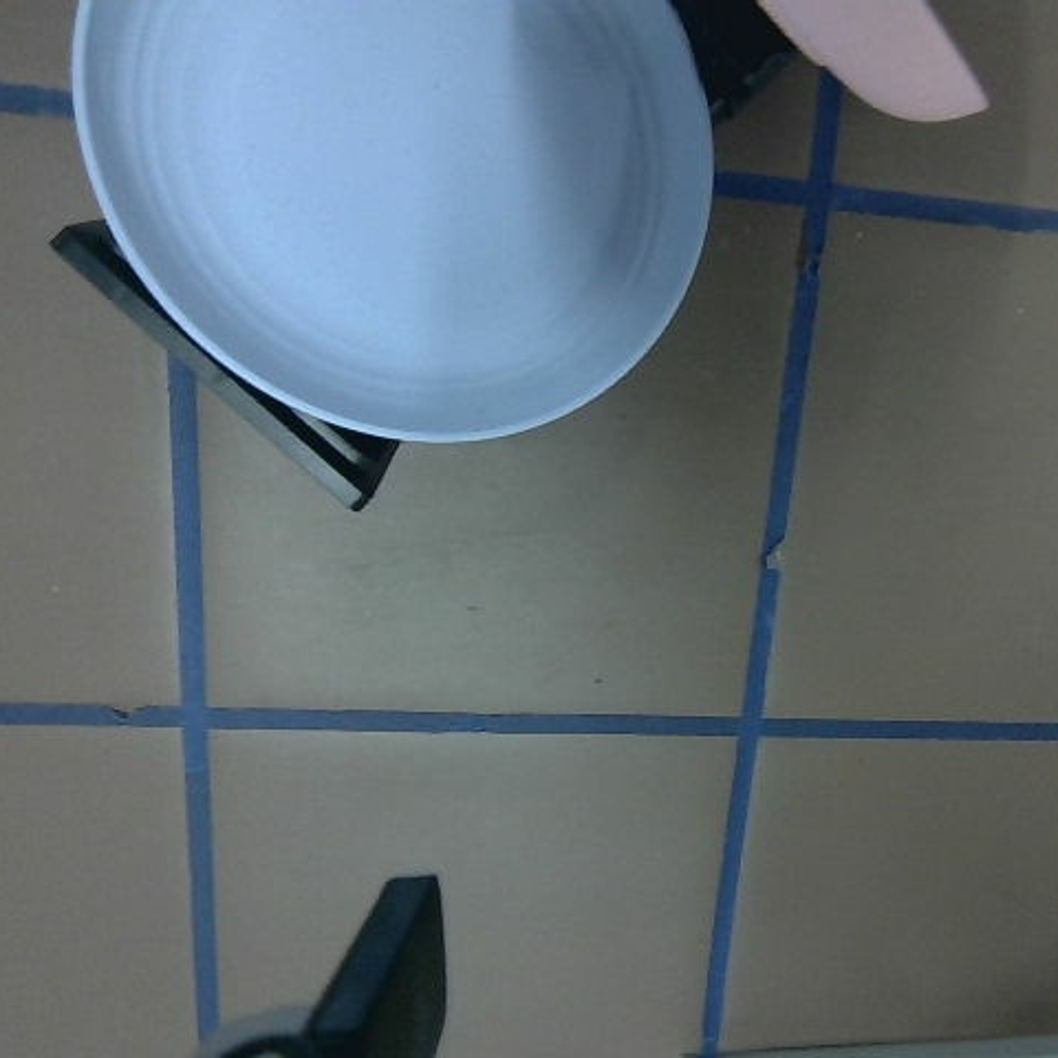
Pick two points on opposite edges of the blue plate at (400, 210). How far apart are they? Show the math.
Actual size ~ 18.7 cm
Edges: (109, 220), (706, 220)
Apparent size = 706 - 109 = 597 px
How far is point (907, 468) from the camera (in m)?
0.464
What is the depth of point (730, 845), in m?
0.517
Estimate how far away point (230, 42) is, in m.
0.337
